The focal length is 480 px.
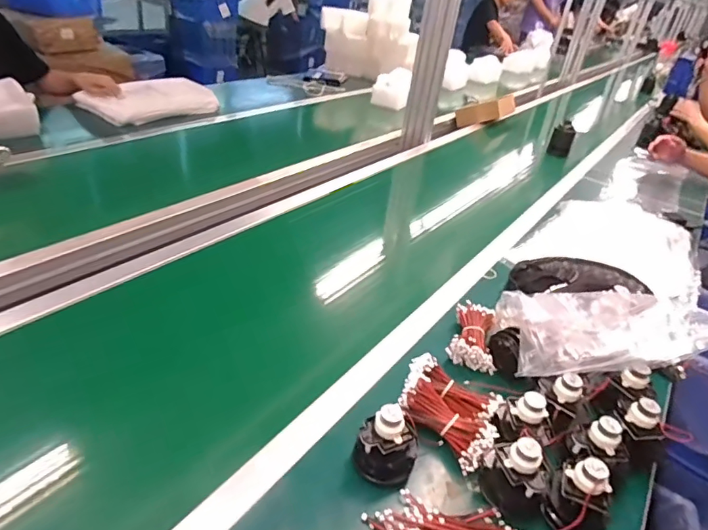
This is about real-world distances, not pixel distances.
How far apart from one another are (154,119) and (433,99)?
2.877ft

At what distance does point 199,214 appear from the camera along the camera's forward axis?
4.882ft

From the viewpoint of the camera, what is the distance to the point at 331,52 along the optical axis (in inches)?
90.75

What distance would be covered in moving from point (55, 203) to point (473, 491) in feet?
4.101

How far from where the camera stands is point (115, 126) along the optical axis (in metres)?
1.410

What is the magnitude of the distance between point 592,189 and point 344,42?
4.504ft

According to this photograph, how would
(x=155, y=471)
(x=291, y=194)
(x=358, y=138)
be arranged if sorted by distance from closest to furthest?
(x=155, y=471) < (x=291, y=194) < (x=358, y=138)

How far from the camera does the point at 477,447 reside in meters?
0.555

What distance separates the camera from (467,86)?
102.02 inches

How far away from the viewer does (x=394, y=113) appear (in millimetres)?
2042

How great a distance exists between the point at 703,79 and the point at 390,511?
2663 mm

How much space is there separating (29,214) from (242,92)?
3.706 feet

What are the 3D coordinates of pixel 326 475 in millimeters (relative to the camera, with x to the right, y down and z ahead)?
(-30, 230, 525)

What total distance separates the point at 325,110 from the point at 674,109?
5.541 ft

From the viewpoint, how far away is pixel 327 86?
2.052m

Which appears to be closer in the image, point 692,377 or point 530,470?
point 530,470

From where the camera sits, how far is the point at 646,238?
1035mm

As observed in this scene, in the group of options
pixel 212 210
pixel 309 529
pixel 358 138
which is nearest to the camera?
pixel 309 529

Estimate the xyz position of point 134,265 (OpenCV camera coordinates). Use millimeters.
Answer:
(-612, 3, 1339)

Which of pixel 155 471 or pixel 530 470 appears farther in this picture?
pixel 155 471

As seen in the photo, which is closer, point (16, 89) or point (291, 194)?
point (16, 89)

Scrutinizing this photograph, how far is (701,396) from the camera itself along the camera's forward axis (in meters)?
1.091

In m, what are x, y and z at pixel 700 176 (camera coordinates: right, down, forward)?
(1.217, -0.310, 1.690)
